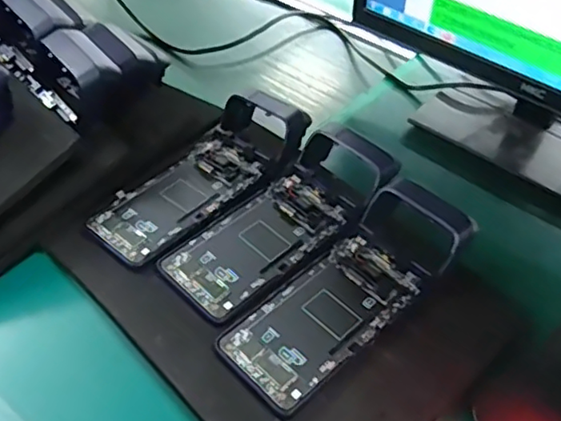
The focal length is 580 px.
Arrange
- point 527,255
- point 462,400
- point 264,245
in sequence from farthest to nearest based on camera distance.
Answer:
point 527,255 → point 264,245 → point 462,400

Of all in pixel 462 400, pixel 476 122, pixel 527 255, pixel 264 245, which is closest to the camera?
pixel 462 400

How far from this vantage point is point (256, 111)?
0.61 metres

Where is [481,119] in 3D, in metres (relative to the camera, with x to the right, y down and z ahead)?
(0.235, -0.106, 0.678)

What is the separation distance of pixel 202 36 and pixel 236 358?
64.4 cm

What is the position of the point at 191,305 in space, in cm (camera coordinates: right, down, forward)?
(-6.8, 7.3, 44.4)

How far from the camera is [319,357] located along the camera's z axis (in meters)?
0.41

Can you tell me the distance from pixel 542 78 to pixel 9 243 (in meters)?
0.51

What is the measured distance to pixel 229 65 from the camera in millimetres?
770

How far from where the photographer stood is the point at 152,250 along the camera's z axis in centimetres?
47.7

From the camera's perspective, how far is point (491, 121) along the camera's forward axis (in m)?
0.68

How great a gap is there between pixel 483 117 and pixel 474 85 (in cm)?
4.0

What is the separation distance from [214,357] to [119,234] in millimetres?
142

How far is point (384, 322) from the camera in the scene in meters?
0.43

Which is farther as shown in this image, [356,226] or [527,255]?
[527,255]

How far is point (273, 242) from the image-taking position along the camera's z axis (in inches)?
19.16

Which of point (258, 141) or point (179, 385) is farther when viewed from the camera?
point (258, 141)

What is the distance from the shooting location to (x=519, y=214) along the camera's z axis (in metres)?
0.59

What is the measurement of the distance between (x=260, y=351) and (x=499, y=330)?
0.19 metres

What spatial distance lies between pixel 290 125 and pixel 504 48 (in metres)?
0.22

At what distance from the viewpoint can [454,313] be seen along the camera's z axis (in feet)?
1.48

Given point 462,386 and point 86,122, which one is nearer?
point 462,386

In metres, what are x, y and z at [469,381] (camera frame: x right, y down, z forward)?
(0.135, 0.122, 0.410)
